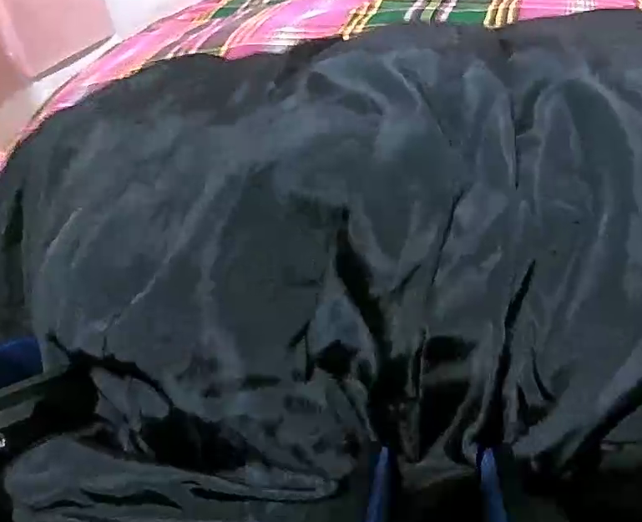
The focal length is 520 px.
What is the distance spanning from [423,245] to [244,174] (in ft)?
0.17

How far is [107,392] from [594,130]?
15.2 cm

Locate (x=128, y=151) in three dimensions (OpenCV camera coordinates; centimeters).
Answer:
(-6.9, -3.9, 17.1)

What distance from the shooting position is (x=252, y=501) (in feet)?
0.38

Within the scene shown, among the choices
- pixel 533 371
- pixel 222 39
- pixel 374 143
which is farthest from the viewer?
pixel 222 39

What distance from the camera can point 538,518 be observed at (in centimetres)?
7.4

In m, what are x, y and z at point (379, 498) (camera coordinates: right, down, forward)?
(0.009, 0.043, 0.086)

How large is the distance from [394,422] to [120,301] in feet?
0.29

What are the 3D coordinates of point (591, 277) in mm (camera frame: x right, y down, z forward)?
(56, 2, 98)

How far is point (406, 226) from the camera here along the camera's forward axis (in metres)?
0.12

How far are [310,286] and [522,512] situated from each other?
0.07m

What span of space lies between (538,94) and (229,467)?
0.12 metres

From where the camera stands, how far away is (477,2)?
0.45m

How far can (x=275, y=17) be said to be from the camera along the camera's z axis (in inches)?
20.99

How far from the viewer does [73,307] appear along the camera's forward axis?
15.3 centimetres

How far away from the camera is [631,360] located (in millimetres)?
89

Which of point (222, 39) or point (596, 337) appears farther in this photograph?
point (222, 39)

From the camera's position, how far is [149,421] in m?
0.13

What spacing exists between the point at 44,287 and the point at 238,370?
0.09 m

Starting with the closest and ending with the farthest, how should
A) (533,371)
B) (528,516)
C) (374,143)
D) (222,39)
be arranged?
(528,516) < (533,371) < (374,143) < (222,39)

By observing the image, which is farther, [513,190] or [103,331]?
[103,331]

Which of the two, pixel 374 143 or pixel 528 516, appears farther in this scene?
pixel 374 143

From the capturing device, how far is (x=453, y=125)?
0.405ft
